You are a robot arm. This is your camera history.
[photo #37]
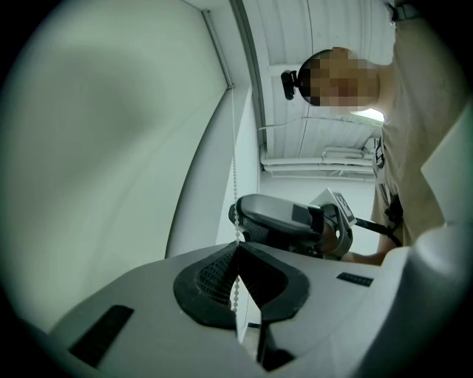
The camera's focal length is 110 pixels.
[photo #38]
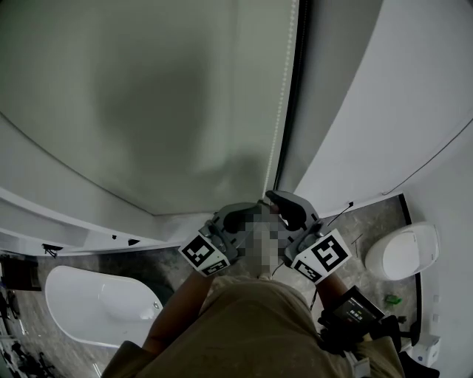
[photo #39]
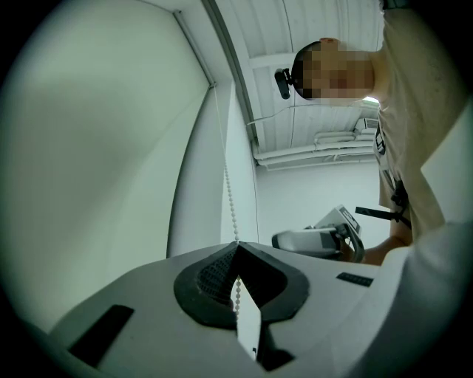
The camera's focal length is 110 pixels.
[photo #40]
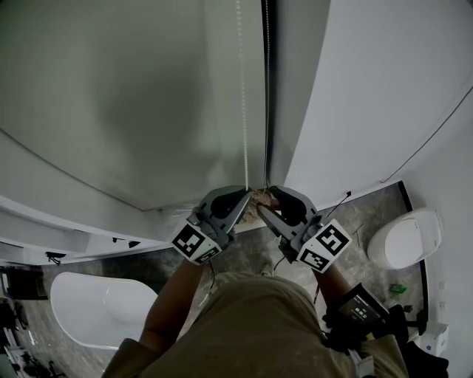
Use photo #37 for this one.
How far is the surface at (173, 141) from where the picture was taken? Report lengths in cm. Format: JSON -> {"estimate_cm": 29.5}
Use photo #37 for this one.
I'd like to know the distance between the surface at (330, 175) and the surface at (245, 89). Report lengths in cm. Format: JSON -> {"estimate_cm": 206.4}
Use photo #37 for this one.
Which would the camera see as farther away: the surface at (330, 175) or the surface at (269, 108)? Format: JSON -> {"estimate": "surface at (330, 175)"}
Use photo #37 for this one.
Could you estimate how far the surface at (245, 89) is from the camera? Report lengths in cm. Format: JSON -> {"estimate_cm": 74.6}
